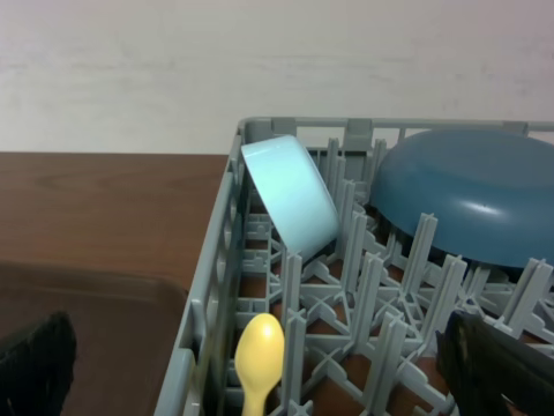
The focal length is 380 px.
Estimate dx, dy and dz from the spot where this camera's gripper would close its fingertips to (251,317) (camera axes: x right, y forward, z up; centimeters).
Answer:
(-1.5, 20.9, -5.4)

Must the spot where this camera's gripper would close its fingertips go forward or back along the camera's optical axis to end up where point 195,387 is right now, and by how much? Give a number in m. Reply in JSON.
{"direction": "forward", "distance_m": 0.088}

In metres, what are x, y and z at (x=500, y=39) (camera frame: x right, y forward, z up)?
(0.314, 0.544, 0.237)

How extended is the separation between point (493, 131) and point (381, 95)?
21.0cm

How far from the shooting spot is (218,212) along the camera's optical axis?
0.903 feet

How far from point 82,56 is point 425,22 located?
1.634 feet

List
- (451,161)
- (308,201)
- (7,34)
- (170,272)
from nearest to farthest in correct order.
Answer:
(308,201)
(451,161)
(170,272)
(7,34)

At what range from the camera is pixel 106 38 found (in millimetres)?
529

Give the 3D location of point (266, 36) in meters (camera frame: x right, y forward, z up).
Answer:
(-0.016, 0.533, 0.245)

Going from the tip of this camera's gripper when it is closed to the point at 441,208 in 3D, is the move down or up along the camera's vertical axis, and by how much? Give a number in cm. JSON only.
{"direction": "up", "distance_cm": 3.4}

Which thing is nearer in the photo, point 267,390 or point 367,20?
point 267,390

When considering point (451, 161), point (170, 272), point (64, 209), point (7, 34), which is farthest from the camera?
point (7, 34)

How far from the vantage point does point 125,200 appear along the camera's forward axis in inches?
19.07

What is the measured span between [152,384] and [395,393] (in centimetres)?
16.9

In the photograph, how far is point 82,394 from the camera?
9.80 inches

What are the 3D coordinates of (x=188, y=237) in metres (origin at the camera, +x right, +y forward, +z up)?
(-0.100, 0.418, -0.033)

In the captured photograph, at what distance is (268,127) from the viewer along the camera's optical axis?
0.47 m

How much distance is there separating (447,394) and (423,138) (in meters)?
0.24

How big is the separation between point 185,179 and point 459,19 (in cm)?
44.4

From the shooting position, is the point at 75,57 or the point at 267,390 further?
the point at 75,57

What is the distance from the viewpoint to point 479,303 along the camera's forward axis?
327 mm

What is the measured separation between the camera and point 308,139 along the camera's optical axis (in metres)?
0.51

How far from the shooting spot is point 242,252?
36.3cm

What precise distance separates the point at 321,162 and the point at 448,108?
0.24 metres

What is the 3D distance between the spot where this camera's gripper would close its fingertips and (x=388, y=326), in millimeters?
132

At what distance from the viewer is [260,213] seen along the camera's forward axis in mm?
452

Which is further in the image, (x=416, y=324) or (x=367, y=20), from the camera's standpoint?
(x=367, y=20)
